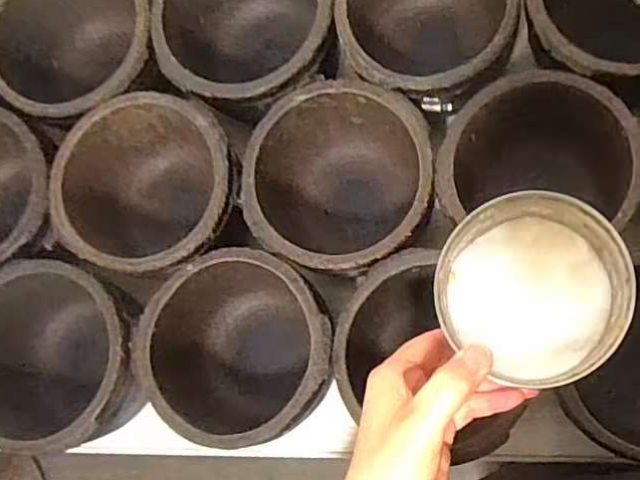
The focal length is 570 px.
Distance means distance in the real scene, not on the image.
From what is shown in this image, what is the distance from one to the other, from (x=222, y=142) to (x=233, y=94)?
4.0 centimetres

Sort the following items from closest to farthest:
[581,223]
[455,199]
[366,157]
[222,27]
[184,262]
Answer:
1. [581,223]
2. [455,199]
3. [184,262]
4. [366,157]
5. [222,27]

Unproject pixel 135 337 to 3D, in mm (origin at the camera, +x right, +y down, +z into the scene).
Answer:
(-135, 78, 460)

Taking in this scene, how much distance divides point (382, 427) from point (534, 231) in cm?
14.3

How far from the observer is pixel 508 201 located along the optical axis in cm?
30.5

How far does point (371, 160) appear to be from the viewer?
1.712 ft

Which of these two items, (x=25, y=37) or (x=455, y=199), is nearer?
(x=455, y=199)

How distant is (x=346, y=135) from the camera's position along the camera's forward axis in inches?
20.25

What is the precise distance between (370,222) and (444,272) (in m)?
0.228

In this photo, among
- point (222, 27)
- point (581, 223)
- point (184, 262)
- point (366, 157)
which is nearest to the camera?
point (581, 223)

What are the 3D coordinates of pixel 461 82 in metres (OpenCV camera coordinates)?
(0.111, -0.117, 0.447)

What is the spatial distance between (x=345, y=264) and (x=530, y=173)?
0.165 meters

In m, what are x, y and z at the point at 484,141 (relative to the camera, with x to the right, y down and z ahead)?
(0.132, -0.076, 0.451)

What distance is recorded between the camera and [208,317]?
50.7 cm

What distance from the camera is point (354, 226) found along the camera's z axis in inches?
20.82

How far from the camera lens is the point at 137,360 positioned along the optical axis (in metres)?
0.451

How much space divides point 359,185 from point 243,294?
13.9 cm

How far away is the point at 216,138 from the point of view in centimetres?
48.4

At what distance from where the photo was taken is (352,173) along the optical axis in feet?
1.713

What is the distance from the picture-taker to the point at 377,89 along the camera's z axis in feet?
1.499

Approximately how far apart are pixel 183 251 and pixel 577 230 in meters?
0.296

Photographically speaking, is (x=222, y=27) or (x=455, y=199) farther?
(x=222, y=27)

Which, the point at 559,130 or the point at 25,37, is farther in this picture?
the point at 25,37
